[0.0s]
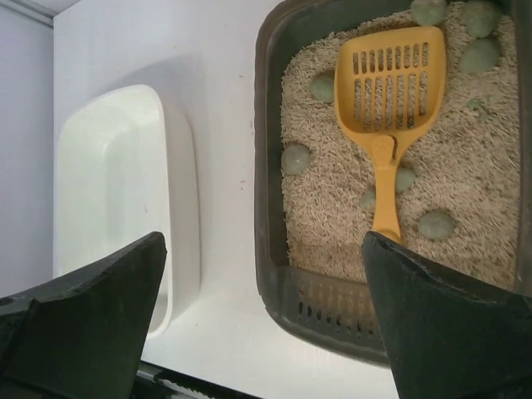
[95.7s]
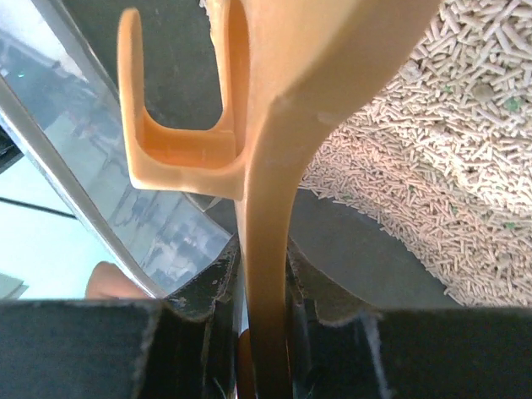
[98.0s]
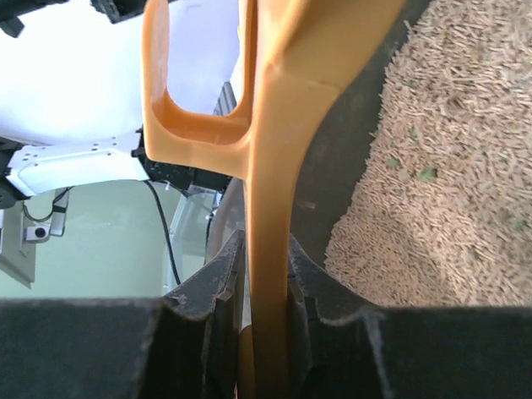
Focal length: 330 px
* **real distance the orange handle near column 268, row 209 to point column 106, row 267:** 1122 mm
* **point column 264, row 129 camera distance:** 65 mm
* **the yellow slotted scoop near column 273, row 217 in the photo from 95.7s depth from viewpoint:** 78 mm
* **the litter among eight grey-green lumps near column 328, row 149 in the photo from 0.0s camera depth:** 368 mm
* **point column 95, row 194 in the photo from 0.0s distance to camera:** 629 mm
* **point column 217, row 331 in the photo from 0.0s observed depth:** 478 mm
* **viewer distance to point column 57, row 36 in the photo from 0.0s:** 734 mm
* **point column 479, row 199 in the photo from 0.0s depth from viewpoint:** 297 mm
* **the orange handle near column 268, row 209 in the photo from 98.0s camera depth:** 74 mm
